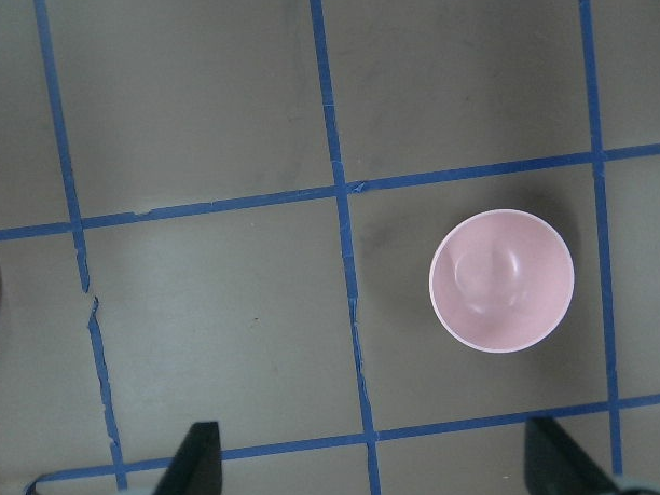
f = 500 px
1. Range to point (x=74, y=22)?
438 mm
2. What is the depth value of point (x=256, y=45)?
441 mm
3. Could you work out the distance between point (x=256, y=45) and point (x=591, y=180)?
325 mm
